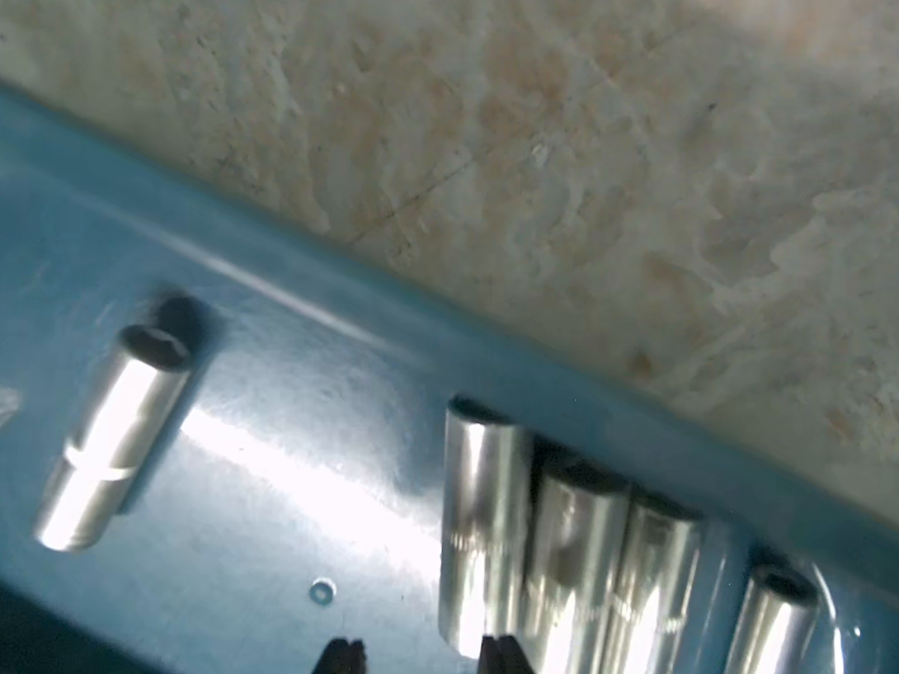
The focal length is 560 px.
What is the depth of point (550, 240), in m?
0.106
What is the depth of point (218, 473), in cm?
12.2
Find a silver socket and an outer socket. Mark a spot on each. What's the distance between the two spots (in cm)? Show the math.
Silver socket: pixel (648, 612), depth ≈ 11.4 cm
Outer socket: pixel (131, 402), depth ≈ 11.4 cm
Offset across the image ≈ 11.3 cm
Depth offset = 11.4 - 11.4 = 0.0 cm
Straight-line distance = √(offset across the image² + depth offset²) = √(11.3² + 0.0²) = 11.3 cm
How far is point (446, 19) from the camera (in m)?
0.098
